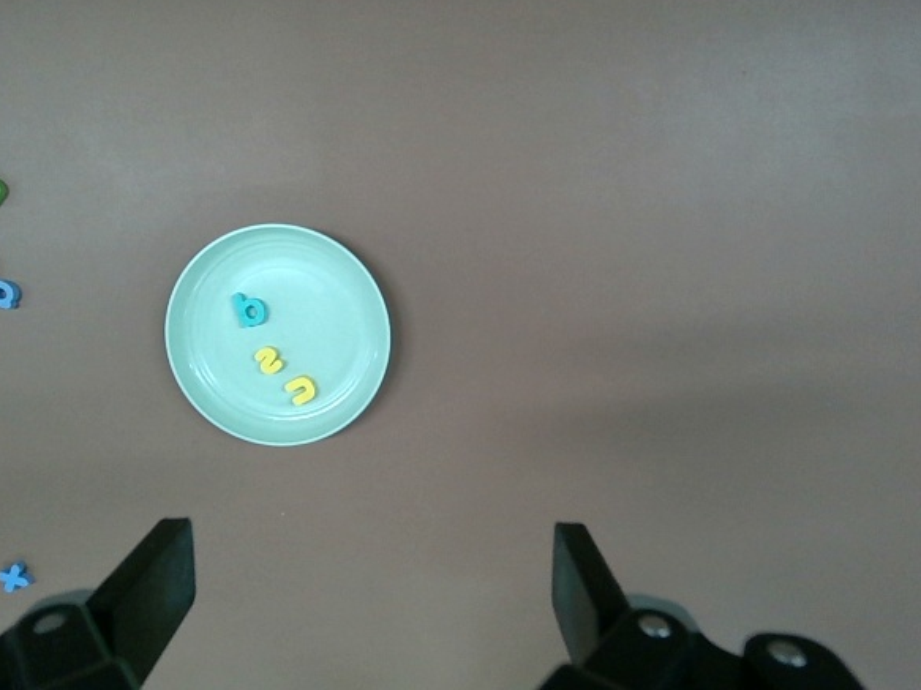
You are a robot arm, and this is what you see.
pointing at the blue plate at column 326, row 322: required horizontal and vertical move Move 7.0 cm left and 0.6 cm up to align with the blue plate at column 326, row 322.
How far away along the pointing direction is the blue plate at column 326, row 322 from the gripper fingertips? About 39.5 cm, forward only.
